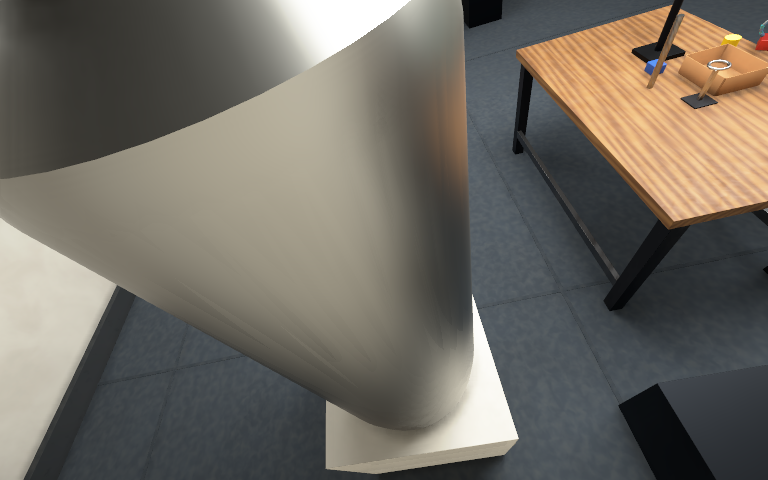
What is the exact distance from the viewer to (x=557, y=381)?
1.703 meters

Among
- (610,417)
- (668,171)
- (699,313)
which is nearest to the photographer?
(668,171)

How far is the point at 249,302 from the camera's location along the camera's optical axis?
0.305 metres

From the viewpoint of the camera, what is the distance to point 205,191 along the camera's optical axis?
205 millimetres

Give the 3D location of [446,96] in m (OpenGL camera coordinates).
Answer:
(0.057, 0.131, -0.290)

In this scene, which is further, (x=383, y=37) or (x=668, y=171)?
(x=668, y=171)

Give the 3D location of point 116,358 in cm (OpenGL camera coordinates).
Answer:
(-207.1, -91.8, -246.7)

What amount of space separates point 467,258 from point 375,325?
23.2 centimetres

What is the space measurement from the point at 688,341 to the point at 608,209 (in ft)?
3.105

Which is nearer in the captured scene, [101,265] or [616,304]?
[101,265]

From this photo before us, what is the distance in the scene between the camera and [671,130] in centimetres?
145.2

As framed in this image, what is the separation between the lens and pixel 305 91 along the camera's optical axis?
7.67 inches

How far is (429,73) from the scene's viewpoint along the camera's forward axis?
252 mm

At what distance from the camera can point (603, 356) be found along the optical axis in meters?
1.723

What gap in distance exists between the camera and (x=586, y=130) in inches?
63.07

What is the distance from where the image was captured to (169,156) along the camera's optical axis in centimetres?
18.8

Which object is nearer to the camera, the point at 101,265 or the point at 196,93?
the point at 196,93

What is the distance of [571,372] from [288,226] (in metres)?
1.962

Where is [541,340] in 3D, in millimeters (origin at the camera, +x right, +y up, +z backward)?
(911, -581, -1843)

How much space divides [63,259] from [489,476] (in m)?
3.186

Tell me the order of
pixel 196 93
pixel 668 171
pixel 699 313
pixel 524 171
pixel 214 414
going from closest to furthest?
pixel 196 93, pixel 668 171, pixel 699 313, pixel 214 414, pixel 524 171

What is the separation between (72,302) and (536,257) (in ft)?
11.095

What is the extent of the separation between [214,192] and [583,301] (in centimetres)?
219.3
